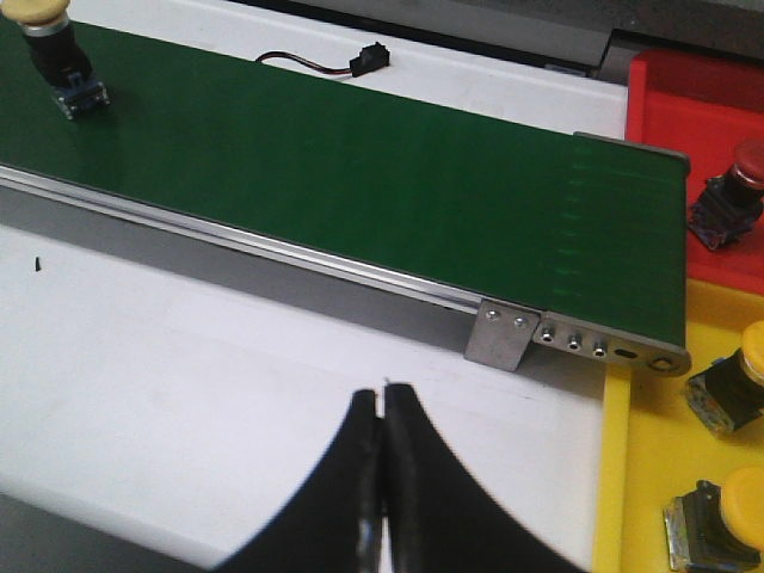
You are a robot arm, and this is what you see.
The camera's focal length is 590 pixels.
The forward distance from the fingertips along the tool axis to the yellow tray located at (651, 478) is 181 millimetres.
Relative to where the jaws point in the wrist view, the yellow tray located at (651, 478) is 159 millimetres down.
